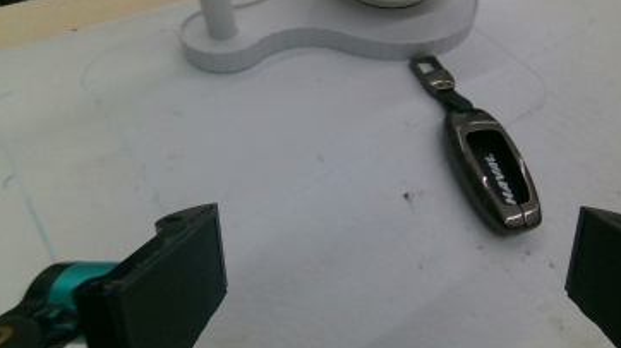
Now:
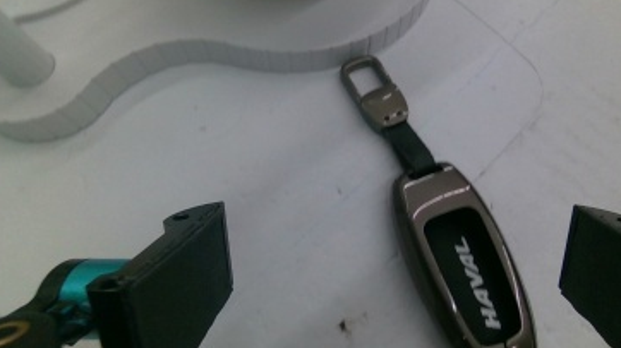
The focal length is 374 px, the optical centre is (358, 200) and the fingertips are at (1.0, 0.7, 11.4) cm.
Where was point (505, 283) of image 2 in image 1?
[519, 175]
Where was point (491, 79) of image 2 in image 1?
[510, 80]
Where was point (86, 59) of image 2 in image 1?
[256, 30]
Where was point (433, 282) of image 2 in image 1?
[470, 169]
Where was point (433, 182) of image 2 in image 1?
[472, 116]
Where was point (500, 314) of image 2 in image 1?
[515, 196]
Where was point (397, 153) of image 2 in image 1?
[446, 106]
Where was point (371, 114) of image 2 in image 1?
[430, 82]
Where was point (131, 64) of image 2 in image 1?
[281, 37]
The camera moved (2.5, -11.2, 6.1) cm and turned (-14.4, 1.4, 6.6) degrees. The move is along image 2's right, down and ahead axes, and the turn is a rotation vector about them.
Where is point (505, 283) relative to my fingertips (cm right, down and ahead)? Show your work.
Same point in image 1: (519, 175)
Lens distortion: small
With the camera's turn undone = (519, 175) rotated by (14.4, -1.4, -6.6) degrees = (507, 59)
Disparity in y = 59 - 283 = -224 px
Pixels from centre = 59 - 200 = -141 px
Depth = (focal length × move down - pixels from centre × move ahead) / disparity = (374 × (-11.2) - (-141) × 6.1) / (-224) = (-4188.8 - (-860.1)) / (-224) = -3328.7 / (-224) = 14.9 cm
Right of the camera = (x - centre x) × depth / focal length = (505 - 358) × 14.9 / 374 = 5.9 cm
Down from the camera = (y - centre y) × depth / focal length = (283 - 200) × 14.9 / 374 = 3.3 cm
Offset = (right, down, depth) - fingertips = (5.9, 3.3, 14.9) - (1.0, 0.7, 11.4) = (4.9, 2.6, 3.5) cm
Between the fingers? no
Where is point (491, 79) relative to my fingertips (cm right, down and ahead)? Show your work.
Same point in image 1: (510, 80)
Lens distortion: small
With the camera's turn undone = (510, 80) rotated by (14.4, -1.4, -6.6) degrees = (496, -53)
Disparity in y = -53 - 79 = -132 px
Pixels from centre = -53 - 200 = -253 px
Depth = (focal length × move down - pixels from centre × move ahead) / disparity = (374 × (-11.2) - (-253) × 6.1) / (-132) = (-4188.8 - (-1543.3)) / (-132) = -2645.5 / (-132) = 20.0 cm
Right of the camera = (x - centre x) × depth / focal length = (491 - 358) × 20.0 / 374 = 7.1 cm
Down from the camera = (y - centre y) × depth / focal length = (79 - 200) × 20.0 / 374 = -6.5 cm
Offset = (right, down, depth) - fingertips = (7.1, -6.5, 20.0) - (1.0, 0.7, 11.4) = (6.1, -7.2, 8.6) cm
Between the fingers? no
